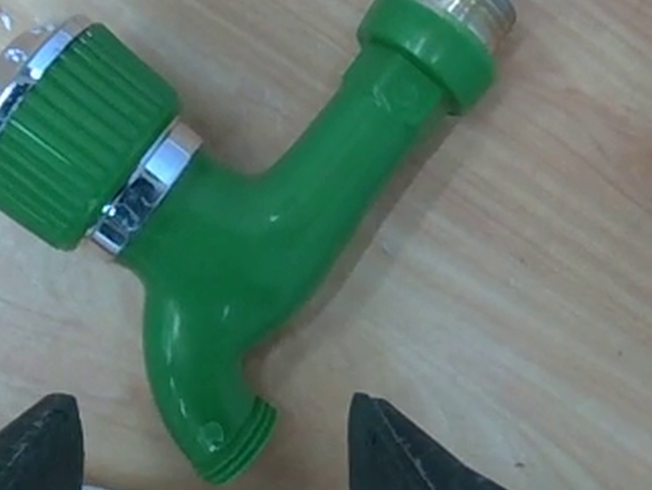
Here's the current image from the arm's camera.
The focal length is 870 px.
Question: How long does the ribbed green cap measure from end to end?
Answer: 3.5 centimetres

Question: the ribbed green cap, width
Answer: 2.1 centimetres

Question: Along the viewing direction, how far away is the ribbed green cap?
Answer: 14.6 centimetres

